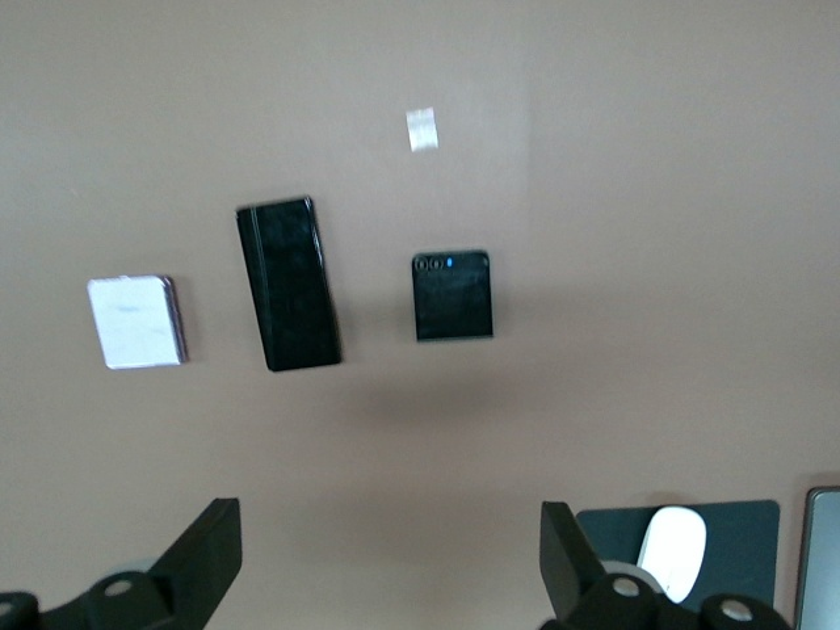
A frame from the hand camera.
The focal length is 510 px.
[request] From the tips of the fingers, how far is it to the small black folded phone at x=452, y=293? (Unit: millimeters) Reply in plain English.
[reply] I estimate 319 mm.
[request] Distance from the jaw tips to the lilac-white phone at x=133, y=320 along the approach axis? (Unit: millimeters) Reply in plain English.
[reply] Still 320 mm.
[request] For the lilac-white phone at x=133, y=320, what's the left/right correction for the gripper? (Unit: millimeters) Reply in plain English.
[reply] 267 mm left, more or less.
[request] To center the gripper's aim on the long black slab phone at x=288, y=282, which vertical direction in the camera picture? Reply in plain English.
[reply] It has to go up to point at the long black slab phone at x=288, y=282.
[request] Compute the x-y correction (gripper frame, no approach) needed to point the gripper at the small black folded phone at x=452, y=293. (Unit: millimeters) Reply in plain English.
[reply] To line the gripper up with the small black folded phone at x=452, y=293 in its own frame, it should move 35 mm right and 60 mm up.
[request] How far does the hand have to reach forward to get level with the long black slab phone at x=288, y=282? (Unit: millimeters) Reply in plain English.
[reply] 317 mm from the fingertips.
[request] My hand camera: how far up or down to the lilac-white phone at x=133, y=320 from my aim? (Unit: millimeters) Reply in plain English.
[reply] Move 34 mm up.
